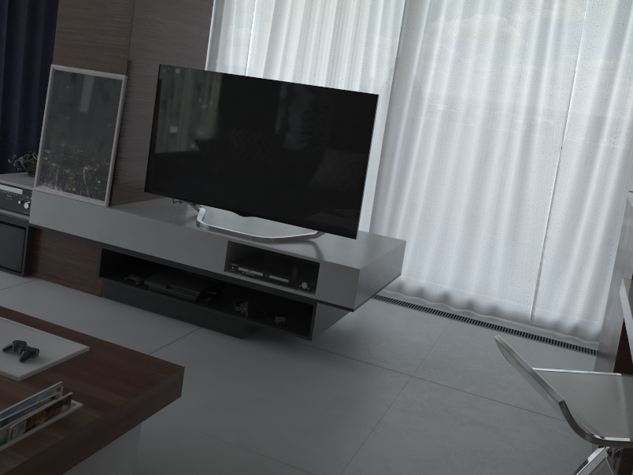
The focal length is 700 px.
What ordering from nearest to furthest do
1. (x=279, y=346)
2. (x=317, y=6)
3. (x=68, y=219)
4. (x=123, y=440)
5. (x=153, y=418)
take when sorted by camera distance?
1. (x=123, y=440)
2. (x=153, y=418)
3. (x=279, y=346)
4. (x=68, y=219)
5. (x=317, y=6)

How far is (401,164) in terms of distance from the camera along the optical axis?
4543 mm

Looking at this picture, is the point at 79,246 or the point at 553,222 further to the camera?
the point at 553,222

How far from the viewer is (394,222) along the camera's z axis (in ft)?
15.3

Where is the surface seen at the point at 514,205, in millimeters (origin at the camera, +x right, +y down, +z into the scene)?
(1226, -204, 4357)

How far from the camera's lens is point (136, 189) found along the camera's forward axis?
3869 mm

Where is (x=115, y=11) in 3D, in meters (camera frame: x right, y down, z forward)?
(-1.06, -1.18, 3.51)

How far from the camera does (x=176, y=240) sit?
350 cm

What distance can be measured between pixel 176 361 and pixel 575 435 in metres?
1.72

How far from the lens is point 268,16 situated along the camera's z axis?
4831 mm

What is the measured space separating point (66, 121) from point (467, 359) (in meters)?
2.48

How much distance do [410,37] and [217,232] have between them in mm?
1957

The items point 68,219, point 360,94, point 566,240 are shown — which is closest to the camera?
point 360,94

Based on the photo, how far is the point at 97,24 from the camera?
11.7 feet

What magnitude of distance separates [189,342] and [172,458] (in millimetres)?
1022

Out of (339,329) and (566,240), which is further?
(566,240)

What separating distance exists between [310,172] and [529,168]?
1622mm

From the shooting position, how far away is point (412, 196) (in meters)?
4.59

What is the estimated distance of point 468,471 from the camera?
2.62 metres

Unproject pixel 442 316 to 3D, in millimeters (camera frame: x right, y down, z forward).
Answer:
(780, 480, 4410)

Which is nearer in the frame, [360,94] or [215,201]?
[360,94]

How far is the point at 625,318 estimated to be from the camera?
2207 millimetres

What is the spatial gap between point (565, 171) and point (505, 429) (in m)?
1.87
